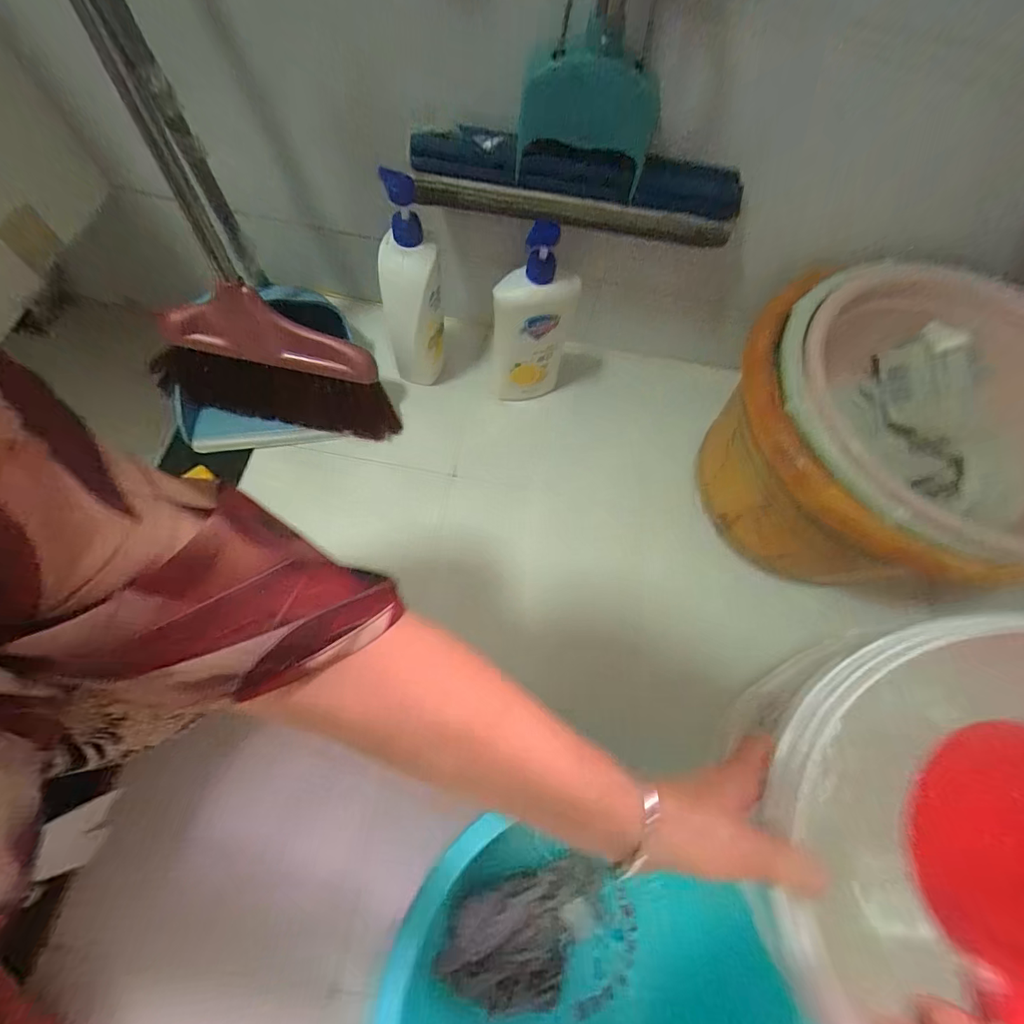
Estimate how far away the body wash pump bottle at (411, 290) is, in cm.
61.2
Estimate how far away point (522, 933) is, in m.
0.42
